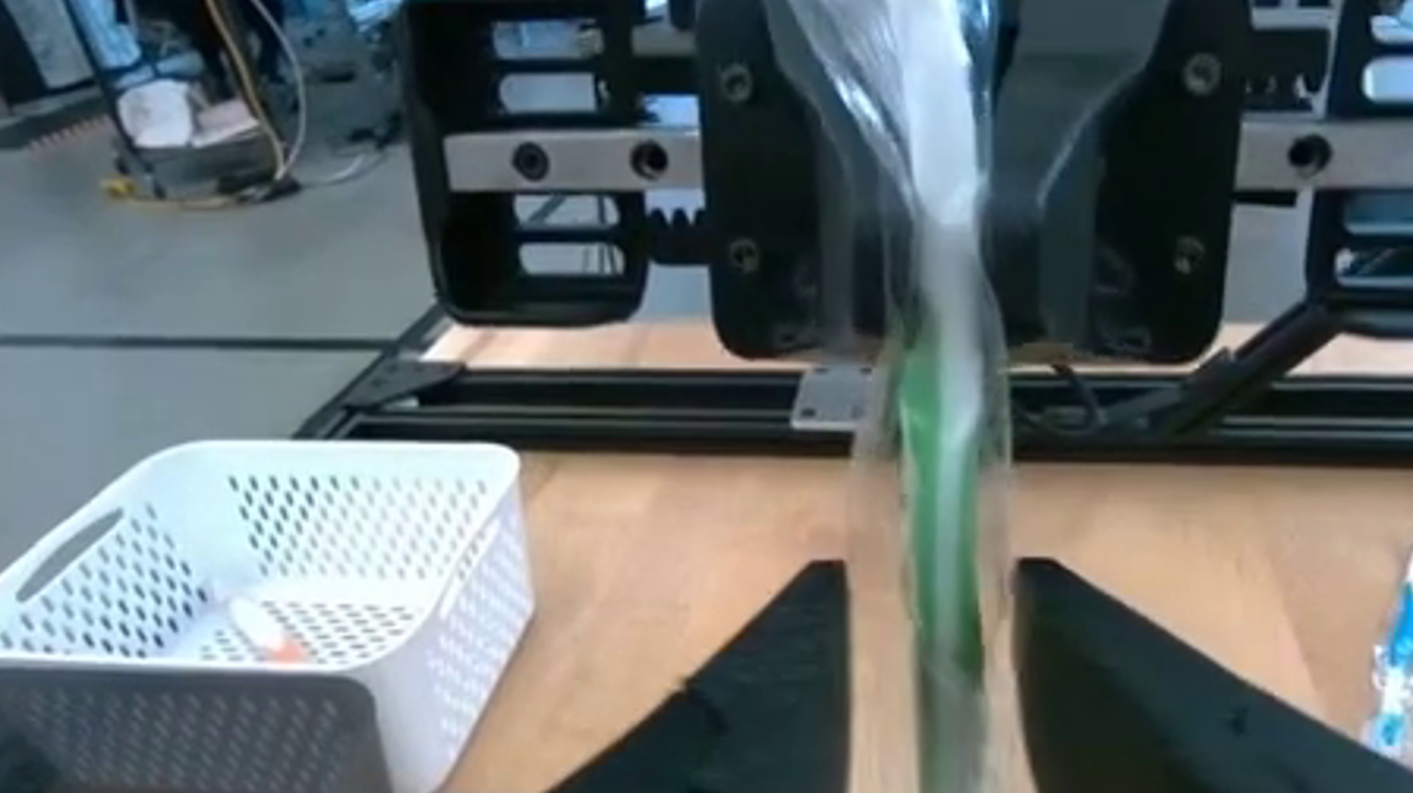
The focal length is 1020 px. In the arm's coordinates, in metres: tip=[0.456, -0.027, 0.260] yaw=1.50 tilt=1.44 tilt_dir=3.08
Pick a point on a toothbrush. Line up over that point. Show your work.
Toothbrush: at (1398, 659)
Spot straight below the gripper: (924, 593)
Gap right in the picture ≈ 0.221 m
Gap up in the picture ≈ 0.250 m, after correcting for the viewing angle (in raw pixels, the point is below the landing spot)
Picture right, in the arm's axes = (cos(yaw), sin(yaw)) = (cos(1.50), sin(1.50)) = (0.071, 0.997)
Picture up, in the arm's axes = (-sin(yaw), cos(yaw)) = (-0.997, 0.071)
Move = gap right × picture right + gap up × picture up = 0.221 × (0.071, 0.997) + 0.250 × (-0.997, 0.071) = (-0.234, 0.238) m
Target = tip + move = (0.456, -0.027) + (-0.234, 0.238) = (0.222, 0.211) m
Length of the move = √((-0.234)² + 0.238²) = 0.334 m
Lined up before moving (within 0.02 m)? 0.334 ≥ 0.02, so no
